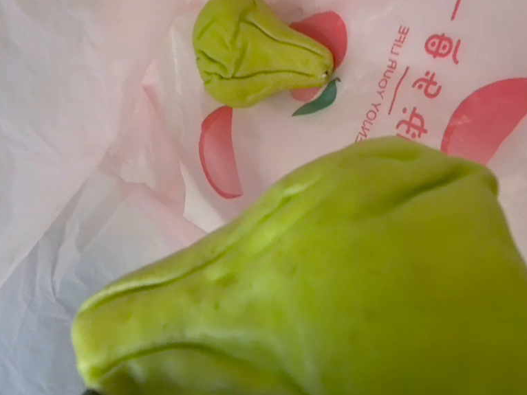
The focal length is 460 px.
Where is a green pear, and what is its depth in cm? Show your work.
Position in the image: (259, 60)
Endpoints: (197, 18), (292, 89)
Apparent size = sqrt((292 - 197)^2 + (89 - 18)^2) = 119 px
Physical size ≈ 6.6 cm
Distance = focal length * physical size / apparent size = 460 * 6.6 / 119 = 25.5 cm
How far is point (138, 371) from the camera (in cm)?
8.6
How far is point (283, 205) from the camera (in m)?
0.09
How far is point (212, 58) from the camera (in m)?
0.27
